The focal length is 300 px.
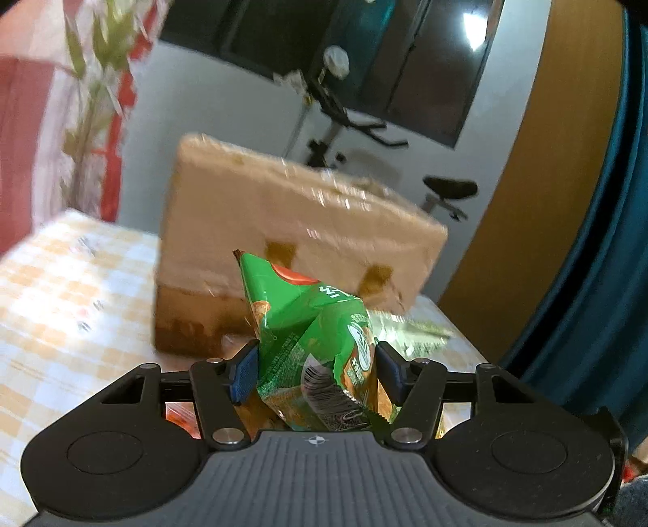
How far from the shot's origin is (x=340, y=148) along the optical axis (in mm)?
1591

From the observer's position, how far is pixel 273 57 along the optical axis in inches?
54.05

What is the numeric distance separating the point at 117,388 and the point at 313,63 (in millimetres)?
2041

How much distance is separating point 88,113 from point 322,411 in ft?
2.374

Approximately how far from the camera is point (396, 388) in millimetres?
102

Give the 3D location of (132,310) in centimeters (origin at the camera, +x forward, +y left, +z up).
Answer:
(33.6, 23.6, -4.6)

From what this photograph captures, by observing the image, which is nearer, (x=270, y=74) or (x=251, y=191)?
(x=251, y=191)

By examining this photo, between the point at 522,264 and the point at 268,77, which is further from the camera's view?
the point at 268,77

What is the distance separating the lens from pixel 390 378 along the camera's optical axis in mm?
109

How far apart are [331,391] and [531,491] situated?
0.081 metres

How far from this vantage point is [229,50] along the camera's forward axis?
112.5 centimetres

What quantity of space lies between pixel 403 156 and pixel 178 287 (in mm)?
1432

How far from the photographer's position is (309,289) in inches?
5.50

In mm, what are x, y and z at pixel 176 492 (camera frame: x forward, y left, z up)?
(40, 25, -39)

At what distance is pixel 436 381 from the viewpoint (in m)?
0.084

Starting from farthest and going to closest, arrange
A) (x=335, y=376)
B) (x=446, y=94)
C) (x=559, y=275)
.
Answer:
1. (x=446, y=94)
2. (x=559, y=275)
3. (x=335, y=376)

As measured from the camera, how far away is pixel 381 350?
0.121 meters

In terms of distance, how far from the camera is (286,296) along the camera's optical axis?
0.136 meters

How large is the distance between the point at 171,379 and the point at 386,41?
2.097m

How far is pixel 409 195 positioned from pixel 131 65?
4.336ft

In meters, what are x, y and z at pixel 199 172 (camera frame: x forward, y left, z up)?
(0.222, 0.095, 0.082)

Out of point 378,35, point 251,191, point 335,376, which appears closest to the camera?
point 335,376

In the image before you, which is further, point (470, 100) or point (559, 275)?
point (470, 100)
